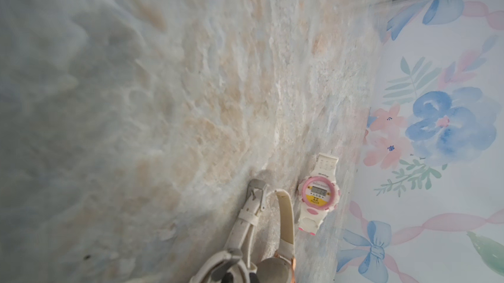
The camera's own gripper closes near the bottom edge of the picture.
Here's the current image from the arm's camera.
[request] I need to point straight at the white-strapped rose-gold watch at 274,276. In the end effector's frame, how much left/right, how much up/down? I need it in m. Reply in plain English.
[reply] The in-plane displacement from the gripper axis to the white-strapped rose-gold watch at 274,276 amounts to 0.020 metres to the right and 0.022 metres down.
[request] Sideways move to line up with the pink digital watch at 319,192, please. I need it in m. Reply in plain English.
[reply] The sideways correction needed to align the end effector with the pink digital watch at 319,192 is 0.064 metres to the right.
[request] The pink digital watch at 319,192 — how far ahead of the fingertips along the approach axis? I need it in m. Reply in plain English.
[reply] The approach depth from the fingertips to the pink digital watch at 319,192 is about 0.075 metres.
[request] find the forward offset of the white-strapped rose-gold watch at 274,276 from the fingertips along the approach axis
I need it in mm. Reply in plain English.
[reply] In the pointing direction, the distance still to close between the jaws and the white-strapped rose-gold watch at 274,276 is 18 millimetres.
